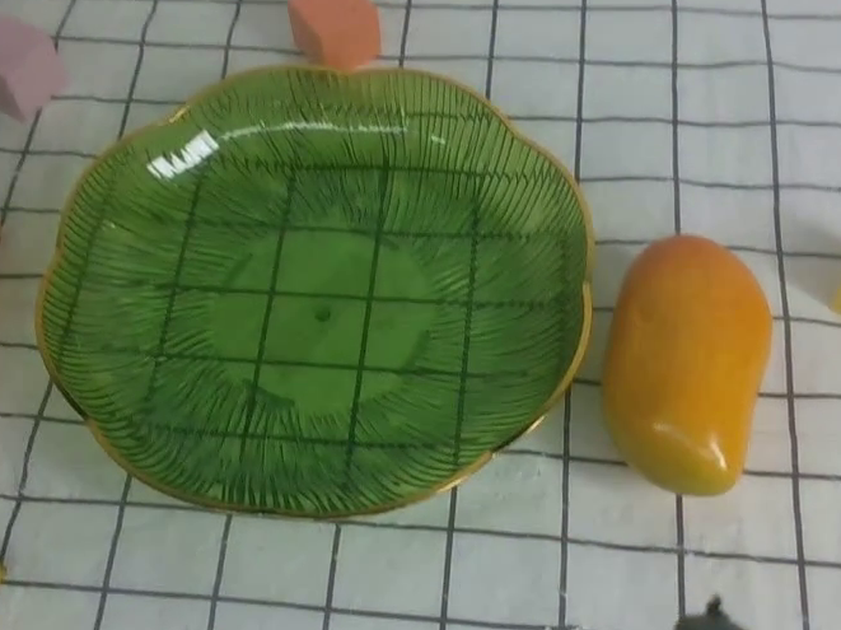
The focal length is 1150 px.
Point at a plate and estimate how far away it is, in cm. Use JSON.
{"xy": [313, 316], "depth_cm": 54.9}
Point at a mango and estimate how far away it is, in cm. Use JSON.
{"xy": [687, 345], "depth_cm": 46.2}
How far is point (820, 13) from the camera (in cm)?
61.5
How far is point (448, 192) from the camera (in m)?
0.573
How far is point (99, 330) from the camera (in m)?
0.540
